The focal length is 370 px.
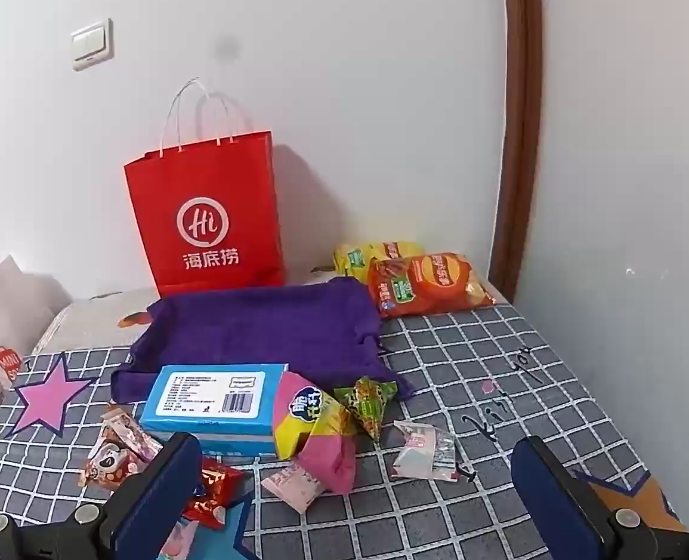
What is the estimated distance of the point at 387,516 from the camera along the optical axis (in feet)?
0.90

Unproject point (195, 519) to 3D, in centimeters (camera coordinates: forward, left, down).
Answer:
(26.3, 14.1, 21.3)

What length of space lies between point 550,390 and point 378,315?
0.826 feet

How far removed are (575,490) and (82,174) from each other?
31.17 inches

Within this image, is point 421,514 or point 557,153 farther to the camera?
point 557,153

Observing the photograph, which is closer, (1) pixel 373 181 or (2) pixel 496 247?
(1) pixel 373 181

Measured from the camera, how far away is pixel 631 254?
1.390 feet

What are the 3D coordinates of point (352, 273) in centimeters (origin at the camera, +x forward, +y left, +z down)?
(61.4, -1.3, -1.2)

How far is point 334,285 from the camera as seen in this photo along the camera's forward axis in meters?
0.58

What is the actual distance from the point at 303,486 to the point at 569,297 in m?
0.56

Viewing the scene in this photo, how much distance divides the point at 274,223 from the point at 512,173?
475 millimetres

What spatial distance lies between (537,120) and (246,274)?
2.005ft

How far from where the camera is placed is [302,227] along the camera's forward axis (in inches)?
27.36

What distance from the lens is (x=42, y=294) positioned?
2.078 feet

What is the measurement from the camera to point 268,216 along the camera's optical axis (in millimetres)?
550

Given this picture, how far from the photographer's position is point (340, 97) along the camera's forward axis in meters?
0.59

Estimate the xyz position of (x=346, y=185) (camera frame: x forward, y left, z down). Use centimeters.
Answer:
(67.1, -0.3, -17.7)

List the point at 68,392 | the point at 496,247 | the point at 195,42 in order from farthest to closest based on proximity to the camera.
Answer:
1. the point at 496,247
2. the point at 195,42
3. the point at 68,392

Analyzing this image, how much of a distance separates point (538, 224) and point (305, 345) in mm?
514

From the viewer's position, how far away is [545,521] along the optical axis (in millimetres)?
70

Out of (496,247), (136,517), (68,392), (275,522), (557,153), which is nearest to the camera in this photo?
(136,517)

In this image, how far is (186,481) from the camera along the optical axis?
3.47 inches

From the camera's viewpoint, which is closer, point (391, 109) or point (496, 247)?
point (391, 109)
